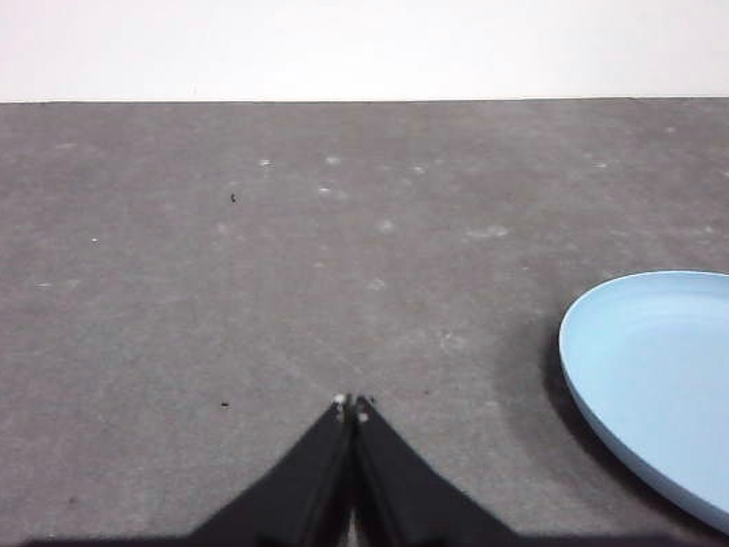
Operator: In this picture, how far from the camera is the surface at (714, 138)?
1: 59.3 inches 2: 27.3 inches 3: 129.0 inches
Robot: 2
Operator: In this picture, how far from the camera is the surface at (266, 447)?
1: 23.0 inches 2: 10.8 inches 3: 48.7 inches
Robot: 2
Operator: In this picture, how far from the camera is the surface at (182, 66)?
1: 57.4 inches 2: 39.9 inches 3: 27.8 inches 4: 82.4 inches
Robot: 3
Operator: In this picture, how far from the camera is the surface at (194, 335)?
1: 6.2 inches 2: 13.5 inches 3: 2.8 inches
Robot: 2
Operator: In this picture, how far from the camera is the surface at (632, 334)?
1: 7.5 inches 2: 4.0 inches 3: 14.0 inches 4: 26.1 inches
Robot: 3
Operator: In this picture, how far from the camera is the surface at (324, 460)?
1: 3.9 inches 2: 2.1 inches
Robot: 1
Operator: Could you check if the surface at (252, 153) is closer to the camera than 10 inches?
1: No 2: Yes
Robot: 1
